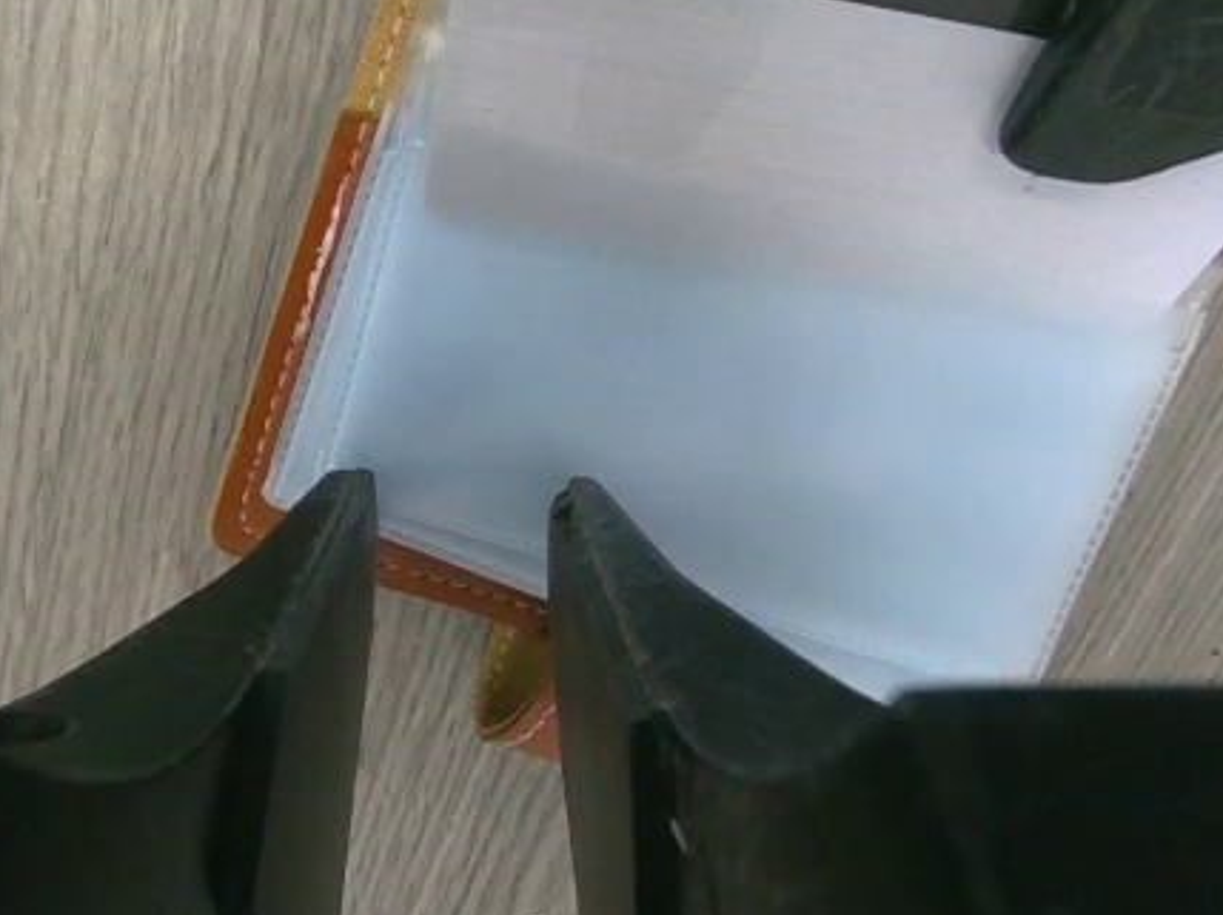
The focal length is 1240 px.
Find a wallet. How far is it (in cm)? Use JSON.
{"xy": [691, 266], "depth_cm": 13.9}
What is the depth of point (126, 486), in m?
0.16
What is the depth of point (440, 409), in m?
0.15
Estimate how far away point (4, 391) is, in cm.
14.9
